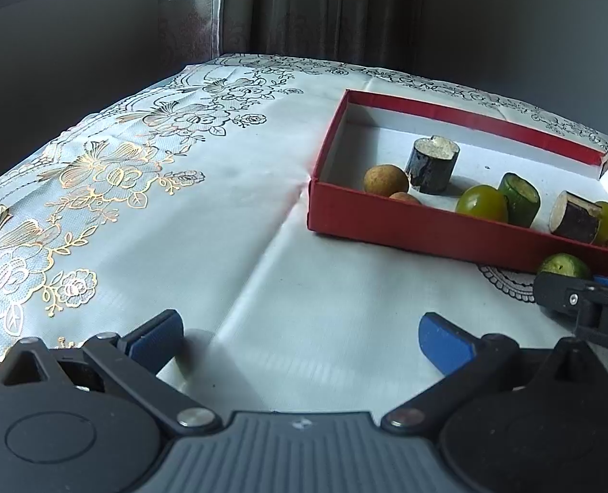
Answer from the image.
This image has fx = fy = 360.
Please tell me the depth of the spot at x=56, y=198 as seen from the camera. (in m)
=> 0.222 m
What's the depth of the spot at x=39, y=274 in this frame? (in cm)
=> 16.4 cm
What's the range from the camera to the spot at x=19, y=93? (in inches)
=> 19.3 in
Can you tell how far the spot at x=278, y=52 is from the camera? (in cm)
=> 66.9 cm
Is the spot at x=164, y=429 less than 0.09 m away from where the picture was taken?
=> Yes
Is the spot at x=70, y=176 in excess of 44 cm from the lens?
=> No
